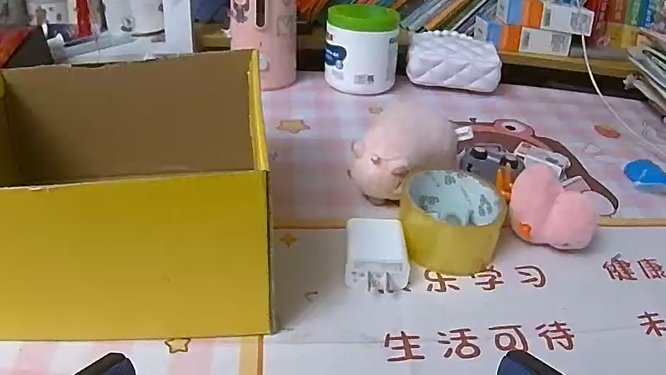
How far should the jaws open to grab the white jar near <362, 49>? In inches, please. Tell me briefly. About 3.5 inches.
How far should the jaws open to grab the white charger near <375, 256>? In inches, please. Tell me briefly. About 1.6 inches.
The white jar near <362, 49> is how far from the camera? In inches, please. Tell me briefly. It's roughly 25.4 inches from the lens.
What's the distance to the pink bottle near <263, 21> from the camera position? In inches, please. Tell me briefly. Its depth is about 24.8 inches.
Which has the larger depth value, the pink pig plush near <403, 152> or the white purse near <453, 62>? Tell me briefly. I'd go with the white purse.
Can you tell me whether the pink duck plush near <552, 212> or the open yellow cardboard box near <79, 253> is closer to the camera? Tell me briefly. The open yellow cardboard box, by the look of it.
